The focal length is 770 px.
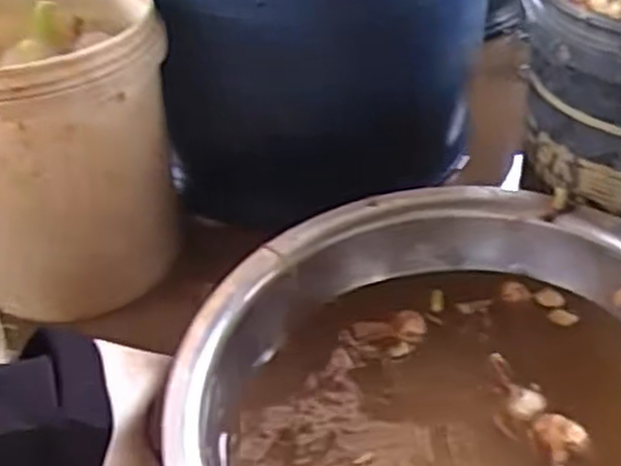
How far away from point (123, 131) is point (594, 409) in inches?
24.67

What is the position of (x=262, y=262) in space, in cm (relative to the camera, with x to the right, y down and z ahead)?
(-5.1, 3.1, 87.1)

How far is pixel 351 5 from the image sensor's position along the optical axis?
102.8cm

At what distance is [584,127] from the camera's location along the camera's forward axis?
88.4cm

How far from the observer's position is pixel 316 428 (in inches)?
32.26

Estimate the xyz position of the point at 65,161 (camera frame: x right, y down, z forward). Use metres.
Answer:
(-0.278, -0.084, 0.928)

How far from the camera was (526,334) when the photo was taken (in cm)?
91.0

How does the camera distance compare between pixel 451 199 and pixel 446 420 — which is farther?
pixel 451 199

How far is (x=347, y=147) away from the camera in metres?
1.256

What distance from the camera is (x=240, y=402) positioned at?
83.8cm

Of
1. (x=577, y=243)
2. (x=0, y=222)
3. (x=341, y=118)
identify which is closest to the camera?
(x=577, y=243)

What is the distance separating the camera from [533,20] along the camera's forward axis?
86.8 centimetres

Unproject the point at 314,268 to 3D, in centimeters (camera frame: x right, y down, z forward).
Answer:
(0.7, 4.2, 96.3)

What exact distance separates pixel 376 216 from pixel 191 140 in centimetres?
41.1

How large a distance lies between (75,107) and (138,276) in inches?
11.57

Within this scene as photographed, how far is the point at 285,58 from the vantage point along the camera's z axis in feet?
3.643

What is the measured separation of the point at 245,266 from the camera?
2.841ft

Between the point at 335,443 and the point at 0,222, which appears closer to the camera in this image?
the point at 335,443

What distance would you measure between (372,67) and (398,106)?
8.9cm

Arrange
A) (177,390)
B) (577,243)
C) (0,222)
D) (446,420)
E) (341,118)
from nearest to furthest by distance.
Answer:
(177,390) → (446,420) → (577,243) → (0,222) → (341,118)

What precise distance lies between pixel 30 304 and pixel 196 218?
261mm

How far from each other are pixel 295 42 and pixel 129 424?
22.72 inches

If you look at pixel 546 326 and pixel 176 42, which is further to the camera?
pixel 176 42
